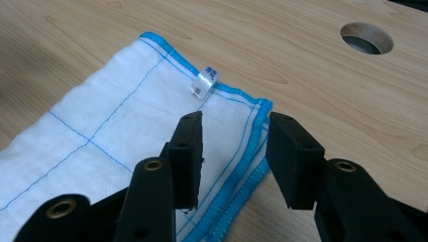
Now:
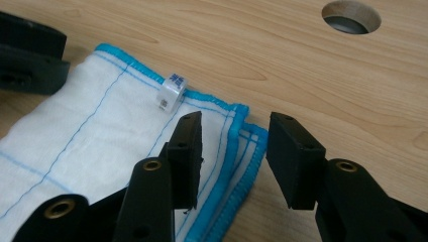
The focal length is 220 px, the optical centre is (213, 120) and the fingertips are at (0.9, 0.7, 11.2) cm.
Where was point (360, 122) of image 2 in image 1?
[368, 129]
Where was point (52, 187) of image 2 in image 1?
[96, 149]
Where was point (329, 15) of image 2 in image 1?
[347, 34]
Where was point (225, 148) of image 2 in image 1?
[249, 134]
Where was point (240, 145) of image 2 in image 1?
[260, 136]
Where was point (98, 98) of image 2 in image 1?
[139, 78]
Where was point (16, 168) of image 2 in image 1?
[67, 130]
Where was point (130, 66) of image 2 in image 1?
[170, 54]
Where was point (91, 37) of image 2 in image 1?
[131, 28]
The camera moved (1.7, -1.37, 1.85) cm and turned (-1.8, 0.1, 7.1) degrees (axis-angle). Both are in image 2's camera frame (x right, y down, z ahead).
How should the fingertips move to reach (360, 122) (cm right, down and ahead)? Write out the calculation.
In image 1: (368, 129)
Lens distortion: small
With the camera's turn undone = (368, 129) rotated by (1.8, -0.1, -7.1) degrees = (367, 103)
Shift in y = 103 − 122 = -19 px
Pixels from centre = 103 − 120 = -17 px
Depth = (focal length × move down − pixels from centre × move ahead) / shift = (220 × (-1.37) − (-17) × 1.85) / (-19) = (-301.4 − (-31.45)) / (-19) = -269.95 / (-19) = 14.2 cm
Right of the camera = (x − centre x) × depth / focal length = (360 − 213) × 14.2 / 220 = 9.5 cm
Down from the camera = (y − centre y) × depth / focal length = (122 − 120) × 14.2 / 220 = 0.1 cm
Offset = (right, down, depth) − fingertips = (9.5, 0.1, 14.2) − (0.9, 0.7, 11.2) = (8.6, -0.6, 3.0) cm
Between the fingers? no
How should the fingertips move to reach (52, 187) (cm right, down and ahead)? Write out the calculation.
In image 1: (96, 149)
Lens distortion: small
With the camera's turn undone = (96, 149) rotated by (1.8, -0.1, -7.1) degrees = (100, 156)
Shift in x = 100 − 52 = 48 px
Pixels from centre = 100 − 213 = -113 px
Depth = (focal length × move right − pixels from centre × move ahead) / shift = (220 × 1.7 − (-113) × 1.85) / 48 = (374 − (-209.05)) / 48 = 583.05 / 48 = 12.1 cm
Right of the camera = (x − centre x) × depth / focal length = (52 − 213) × 12.1 / 220 = -8.9 cm
Down from the camera = (y − centre y) × depth / focal length = (187 − 120) × 12.1 / 220 = 3.7 cm
Offset = (right, down, depth) − fingertips = (-8.9, 3.7, 12.1) − (0.9, 0.7, 11.2) = (-9.8, 3.0, 0.9) cm
Between the fingers? no
